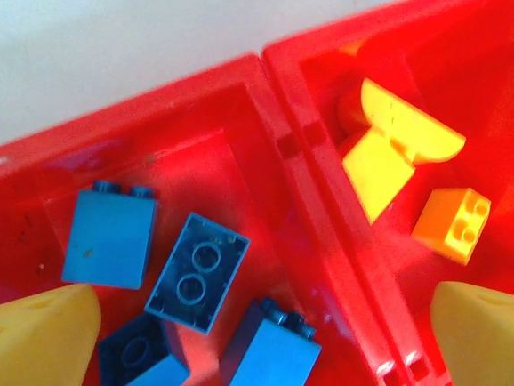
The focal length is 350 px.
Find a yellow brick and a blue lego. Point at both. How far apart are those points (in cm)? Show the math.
Yellow brick: at (452, 219), depth ≈ 18.0 cm
Blue lego: at (188, 296), depth ≈ 16.0 cm
Gap across the image ≈ 13.7 cm
Depth gap = 18.0 - 16.0 = 2.0 cm
Straight-line distance = √(gap across the image² + depth gap²) = √(13.7² + 2.0²) = 13.8 cm
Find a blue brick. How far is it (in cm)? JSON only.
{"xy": [142, 354], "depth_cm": 14.8}
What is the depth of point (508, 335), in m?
0.066
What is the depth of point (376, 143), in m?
0.170
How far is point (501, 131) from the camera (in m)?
0.175
